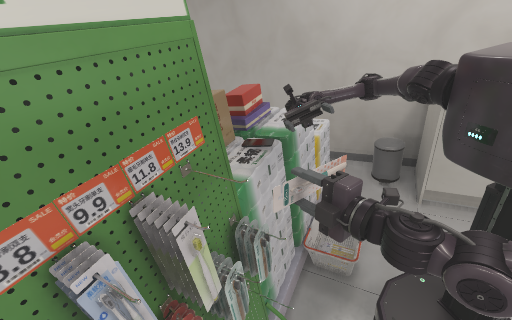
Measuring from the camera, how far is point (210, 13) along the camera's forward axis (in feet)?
8.37

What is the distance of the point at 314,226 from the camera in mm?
1627

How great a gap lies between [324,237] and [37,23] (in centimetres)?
185.2

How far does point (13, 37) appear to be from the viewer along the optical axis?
0.878 ft

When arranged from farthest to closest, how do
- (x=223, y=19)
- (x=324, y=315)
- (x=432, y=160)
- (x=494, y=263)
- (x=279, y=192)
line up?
(x=223, y=19) > (x=432, y=160) > (x=324, y=315) > (x=279, y=192) > (x=494, y=263)

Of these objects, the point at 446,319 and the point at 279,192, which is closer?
the point at 279,192

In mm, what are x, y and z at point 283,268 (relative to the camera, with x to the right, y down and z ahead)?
(156, 617, 1323)

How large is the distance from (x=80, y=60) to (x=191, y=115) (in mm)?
225

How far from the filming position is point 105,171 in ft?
1.23

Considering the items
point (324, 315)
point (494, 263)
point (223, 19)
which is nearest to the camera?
point (494, 263)

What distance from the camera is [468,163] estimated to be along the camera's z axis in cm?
58.1

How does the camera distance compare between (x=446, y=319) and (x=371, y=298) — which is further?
(x=371, y=298)

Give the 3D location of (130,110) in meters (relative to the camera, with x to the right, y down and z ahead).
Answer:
(-0.216, -0.085, 0.400)

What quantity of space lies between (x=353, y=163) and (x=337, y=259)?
1463 millimetres

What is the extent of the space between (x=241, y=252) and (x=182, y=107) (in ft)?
1.58

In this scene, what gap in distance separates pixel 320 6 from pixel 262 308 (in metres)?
2.32

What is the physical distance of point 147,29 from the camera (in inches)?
16.08

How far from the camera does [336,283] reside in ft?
4.80

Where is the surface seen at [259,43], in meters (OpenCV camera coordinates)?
(0.037, -1.236, 2.466)

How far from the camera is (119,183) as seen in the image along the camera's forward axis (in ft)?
1.30

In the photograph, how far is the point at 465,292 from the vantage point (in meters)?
0.26

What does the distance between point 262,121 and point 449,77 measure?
3.022ft

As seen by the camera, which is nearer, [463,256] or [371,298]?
[463,256]
